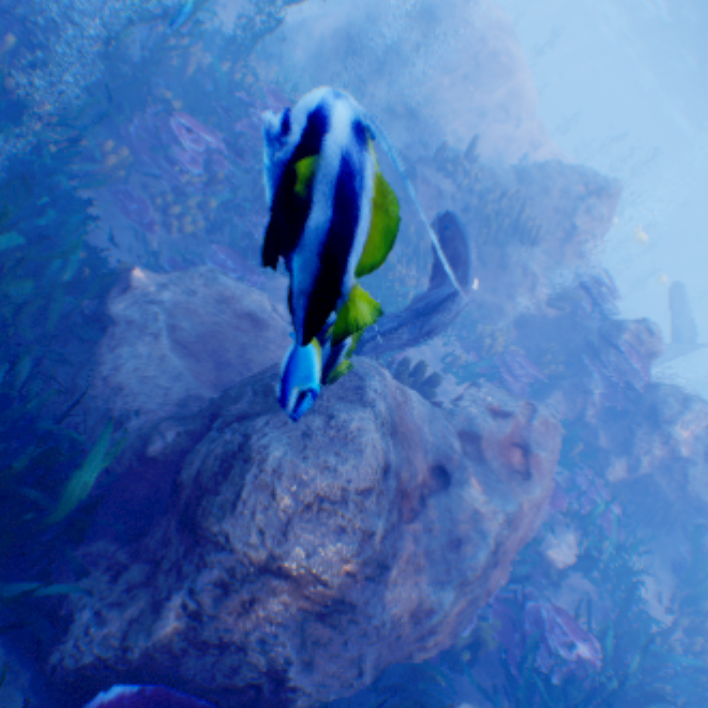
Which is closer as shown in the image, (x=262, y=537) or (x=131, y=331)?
(x=262, y=537)

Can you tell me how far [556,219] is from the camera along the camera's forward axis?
15380 mm

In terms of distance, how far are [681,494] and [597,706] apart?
17.6 feet

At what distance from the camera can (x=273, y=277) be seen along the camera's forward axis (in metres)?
11.0

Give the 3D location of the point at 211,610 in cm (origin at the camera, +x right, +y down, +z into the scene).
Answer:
(-99, 179, 471)

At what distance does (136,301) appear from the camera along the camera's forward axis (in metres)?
7.14

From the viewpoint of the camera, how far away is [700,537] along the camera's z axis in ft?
41.3

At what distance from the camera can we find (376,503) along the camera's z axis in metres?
5.30

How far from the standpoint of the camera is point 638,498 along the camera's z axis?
13053mm

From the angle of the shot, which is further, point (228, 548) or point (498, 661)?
point (498, 661)

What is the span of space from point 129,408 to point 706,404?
35.6 ft

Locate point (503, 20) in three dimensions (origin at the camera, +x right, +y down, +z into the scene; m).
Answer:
(4.91, -10.93, 22.95)

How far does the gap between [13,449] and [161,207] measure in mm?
6347

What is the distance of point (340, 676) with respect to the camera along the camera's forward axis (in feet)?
17.2

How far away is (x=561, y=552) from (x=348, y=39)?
62.1 feet

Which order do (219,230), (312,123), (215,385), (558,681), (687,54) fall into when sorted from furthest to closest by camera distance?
1. (687,54)
2. (219,230)
3. (558,681)
4. (215,385)
5. (312,123)

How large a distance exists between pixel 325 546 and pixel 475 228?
36.3 feet

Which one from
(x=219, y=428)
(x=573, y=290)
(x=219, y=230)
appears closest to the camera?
(x=219, y=428)

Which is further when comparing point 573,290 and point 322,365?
point 573,290

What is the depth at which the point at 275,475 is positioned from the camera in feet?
16.0

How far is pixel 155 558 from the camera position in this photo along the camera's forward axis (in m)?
4.90

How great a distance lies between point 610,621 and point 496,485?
17.4 ft

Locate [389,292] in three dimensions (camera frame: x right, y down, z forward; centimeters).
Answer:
(68, -114, 1310)
